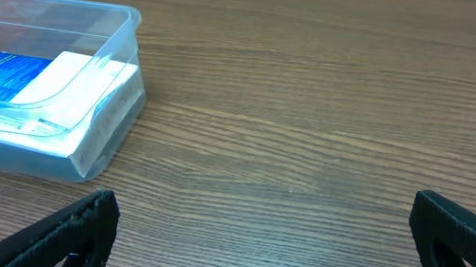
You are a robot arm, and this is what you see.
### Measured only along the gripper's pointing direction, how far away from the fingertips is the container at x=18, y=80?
Approx. 0.191 m.

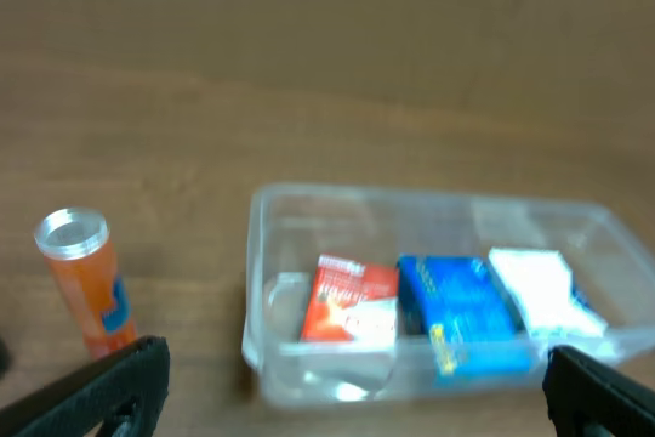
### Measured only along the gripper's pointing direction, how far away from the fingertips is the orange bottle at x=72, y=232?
Approx. 0.089 m.

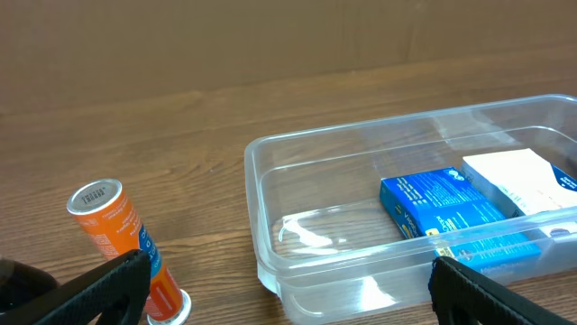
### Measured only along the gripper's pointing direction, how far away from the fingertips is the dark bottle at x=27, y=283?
Approx. 0.065 m.

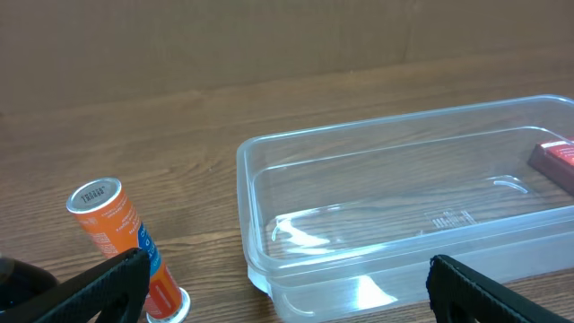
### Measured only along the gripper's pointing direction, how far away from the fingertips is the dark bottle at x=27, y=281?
Approx. 0.065 m.

